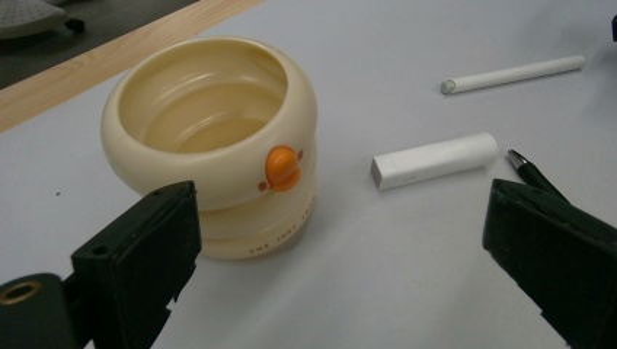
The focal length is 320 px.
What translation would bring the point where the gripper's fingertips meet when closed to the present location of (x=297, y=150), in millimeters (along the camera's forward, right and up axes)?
(28, -15, 18)

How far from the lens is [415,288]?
0.627 ft

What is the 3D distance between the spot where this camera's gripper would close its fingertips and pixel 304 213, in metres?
0.09

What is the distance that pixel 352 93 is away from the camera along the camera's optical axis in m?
0.29

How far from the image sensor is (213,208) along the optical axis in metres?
0.14

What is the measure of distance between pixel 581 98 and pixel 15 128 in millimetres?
494

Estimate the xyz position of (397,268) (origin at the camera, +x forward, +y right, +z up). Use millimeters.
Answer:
(198, 56, -59)

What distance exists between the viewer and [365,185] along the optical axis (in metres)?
0.23

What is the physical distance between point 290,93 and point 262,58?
38mm

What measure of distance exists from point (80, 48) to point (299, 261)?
5.410ft

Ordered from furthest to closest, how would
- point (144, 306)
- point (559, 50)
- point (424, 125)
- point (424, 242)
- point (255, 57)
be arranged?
point (559, 50)
point (424, 125)
point (424, 242)
point (255, 57)
point (144, 306)

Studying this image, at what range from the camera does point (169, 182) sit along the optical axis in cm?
12.8

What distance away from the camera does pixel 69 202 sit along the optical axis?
0.745 ft

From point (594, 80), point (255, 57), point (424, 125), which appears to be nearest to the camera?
point (255, 57)

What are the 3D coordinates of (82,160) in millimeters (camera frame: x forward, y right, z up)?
(248, -179, 11)

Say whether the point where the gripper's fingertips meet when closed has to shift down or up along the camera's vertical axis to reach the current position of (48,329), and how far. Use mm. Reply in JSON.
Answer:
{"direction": "down", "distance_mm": 16}

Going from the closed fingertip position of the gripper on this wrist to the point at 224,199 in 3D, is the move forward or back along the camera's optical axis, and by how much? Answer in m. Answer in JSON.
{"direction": "forward", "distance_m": 0.018}

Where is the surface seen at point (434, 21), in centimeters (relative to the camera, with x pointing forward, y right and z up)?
(35.1, 14.0, 17.2)

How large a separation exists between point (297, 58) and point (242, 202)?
217 millimetres

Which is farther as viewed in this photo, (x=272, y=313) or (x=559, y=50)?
(x=559, y=50)

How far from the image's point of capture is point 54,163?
247mm

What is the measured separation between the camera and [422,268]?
19.8cm

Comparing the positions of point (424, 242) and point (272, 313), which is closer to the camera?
point (272, 313)

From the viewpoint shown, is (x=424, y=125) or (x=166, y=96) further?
(x=424, y=125)

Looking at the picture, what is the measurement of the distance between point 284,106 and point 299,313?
12.0 centimetres

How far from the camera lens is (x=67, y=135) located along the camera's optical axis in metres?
0.26

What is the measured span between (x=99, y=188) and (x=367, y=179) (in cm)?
19.9
